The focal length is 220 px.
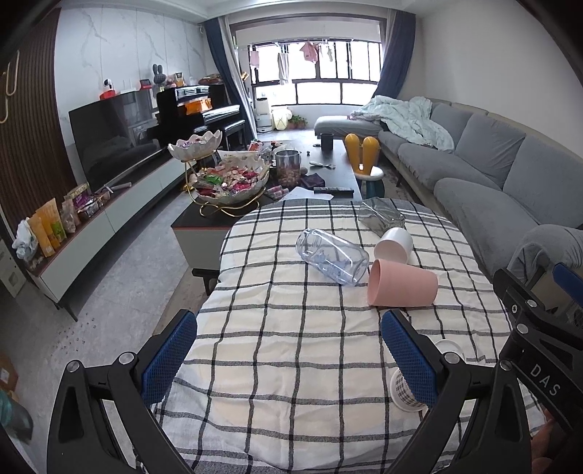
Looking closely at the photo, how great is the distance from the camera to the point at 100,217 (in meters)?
1.054

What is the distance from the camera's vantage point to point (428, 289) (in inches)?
11.58

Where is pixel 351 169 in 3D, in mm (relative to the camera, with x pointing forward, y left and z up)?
(1058, -315, 396)

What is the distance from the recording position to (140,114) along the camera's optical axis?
61.54 inches

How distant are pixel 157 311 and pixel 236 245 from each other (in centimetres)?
77.5

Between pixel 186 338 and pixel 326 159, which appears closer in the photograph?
pixel 186 338

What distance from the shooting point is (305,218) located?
55.2 centimetres

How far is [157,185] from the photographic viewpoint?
1.655m

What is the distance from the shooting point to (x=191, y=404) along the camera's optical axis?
0.225m

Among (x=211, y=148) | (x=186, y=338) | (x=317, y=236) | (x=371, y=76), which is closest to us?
(x=186, y=338)

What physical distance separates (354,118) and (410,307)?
2772 millimetres

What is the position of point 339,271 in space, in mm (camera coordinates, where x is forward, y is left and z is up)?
(348, -80, -37)

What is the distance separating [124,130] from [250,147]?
1404 mm

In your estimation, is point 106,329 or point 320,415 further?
point 106,329

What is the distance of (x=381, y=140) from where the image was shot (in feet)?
6.694

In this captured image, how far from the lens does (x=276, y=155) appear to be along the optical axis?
0.841 metres

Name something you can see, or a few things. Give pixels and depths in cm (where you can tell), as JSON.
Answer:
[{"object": "grey glass", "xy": [381, 215]}, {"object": "pink cup", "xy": [403, 288], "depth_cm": 29.7}, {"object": "white cup", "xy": [394, 245], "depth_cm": 36.4}, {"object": "clear plastic bottle", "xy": [332, 259]}]

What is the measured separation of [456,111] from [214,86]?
10.532 feet
